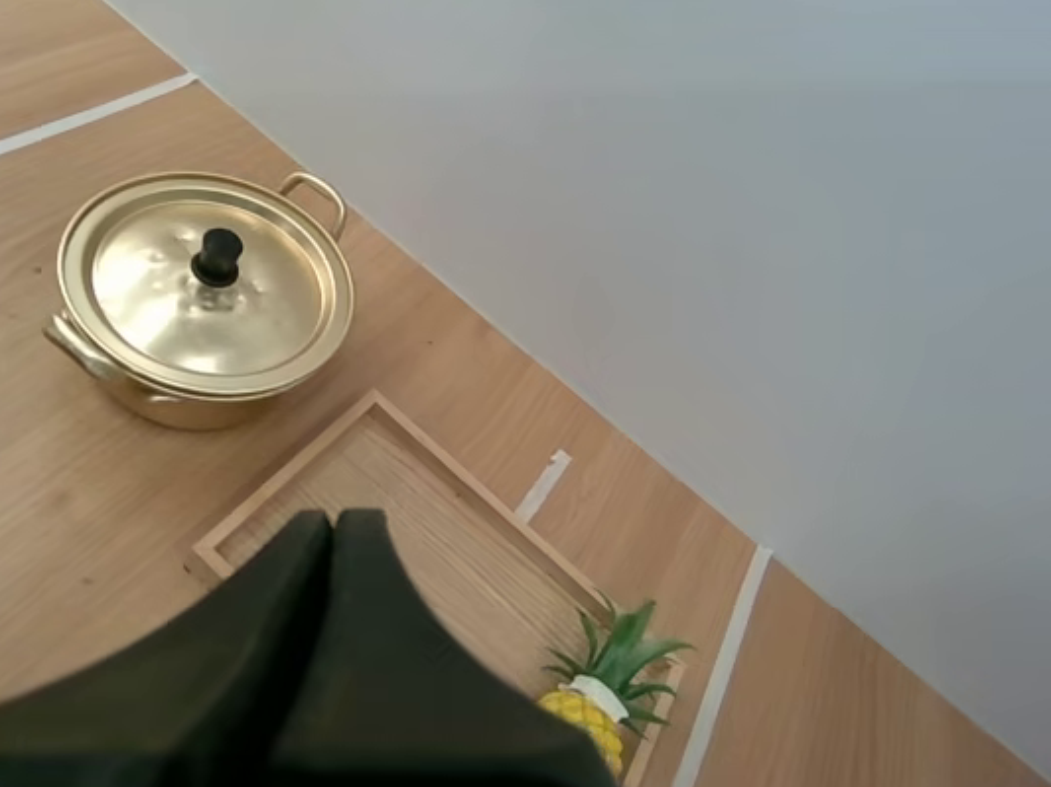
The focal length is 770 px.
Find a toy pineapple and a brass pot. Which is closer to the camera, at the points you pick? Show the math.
Toy pineapple: at (602, 697), depth: about 39.1 cm
Brass pot: at (208, 292), depth: about 43.8 cm
Depths: 39.1 < 43.8
Closer: toy pineapple
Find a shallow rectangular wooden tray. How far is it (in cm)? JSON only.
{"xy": [505, 594], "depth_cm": 46.8}
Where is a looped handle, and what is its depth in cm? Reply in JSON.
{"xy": [294, 180], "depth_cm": 51.3}
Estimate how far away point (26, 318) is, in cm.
47.0
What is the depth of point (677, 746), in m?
0.456
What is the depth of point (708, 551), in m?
0.560
